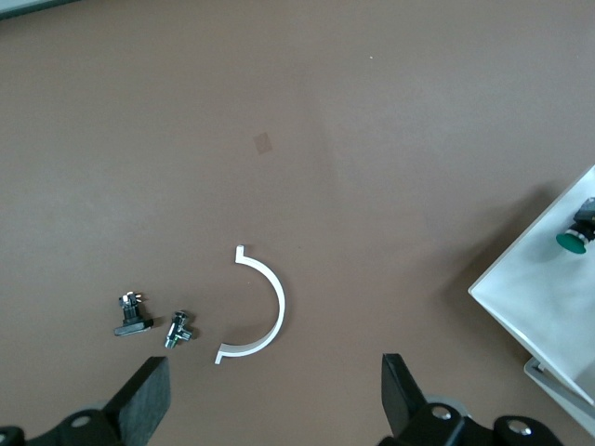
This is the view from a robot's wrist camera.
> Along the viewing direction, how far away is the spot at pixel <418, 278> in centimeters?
58.6
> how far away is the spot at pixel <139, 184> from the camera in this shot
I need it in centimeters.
57.5
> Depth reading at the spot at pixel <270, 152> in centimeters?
57.0
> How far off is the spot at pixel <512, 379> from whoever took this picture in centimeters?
59.8
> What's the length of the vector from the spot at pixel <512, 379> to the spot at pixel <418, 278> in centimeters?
23.8
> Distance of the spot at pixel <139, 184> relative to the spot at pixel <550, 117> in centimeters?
66.0
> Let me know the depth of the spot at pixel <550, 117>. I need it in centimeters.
56.3
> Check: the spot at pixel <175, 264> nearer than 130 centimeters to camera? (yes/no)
Yes
